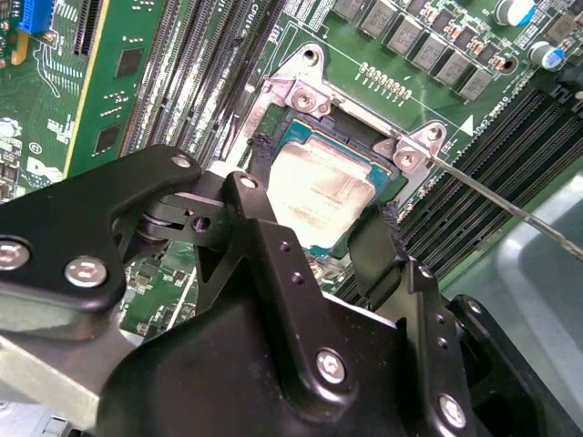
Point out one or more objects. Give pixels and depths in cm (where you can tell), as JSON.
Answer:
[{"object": "cpu", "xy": [323, 195], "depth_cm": 14.9}, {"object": "thin wire locking lever", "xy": [492, 195]}]

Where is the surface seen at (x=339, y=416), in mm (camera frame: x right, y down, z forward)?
(8, 34, 61)

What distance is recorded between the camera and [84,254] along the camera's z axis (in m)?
0.063

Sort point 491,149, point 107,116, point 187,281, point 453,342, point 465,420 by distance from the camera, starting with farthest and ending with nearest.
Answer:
point 187,281 > point 491,149 > point 107,116 > point 453,342 > point 465,420

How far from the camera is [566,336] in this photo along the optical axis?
12.9cm

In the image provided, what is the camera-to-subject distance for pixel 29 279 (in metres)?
0.055

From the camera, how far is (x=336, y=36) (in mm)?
122

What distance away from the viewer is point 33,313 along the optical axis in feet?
0.180

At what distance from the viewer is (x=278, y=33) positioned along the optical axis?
0.121 meters

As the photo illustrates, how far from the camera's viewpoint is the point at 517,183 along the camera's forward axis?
14.9 centimetres

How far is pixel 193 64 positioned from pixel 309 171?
5.7 centimetres

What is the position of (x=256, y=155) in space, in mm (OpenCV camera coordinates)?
(-12, -22, 132)

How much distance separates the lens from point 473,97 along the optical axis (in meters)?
0.125

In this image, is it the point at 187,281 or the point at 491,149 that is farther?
the point at 187,281

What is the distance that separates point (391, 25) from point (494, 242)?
0.111 m

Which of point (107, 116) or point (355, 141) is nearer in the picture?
point (107, 116)

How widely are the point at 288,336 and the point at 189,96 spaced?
0.336 ft

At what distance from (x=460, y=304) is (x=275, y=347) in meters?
0.074
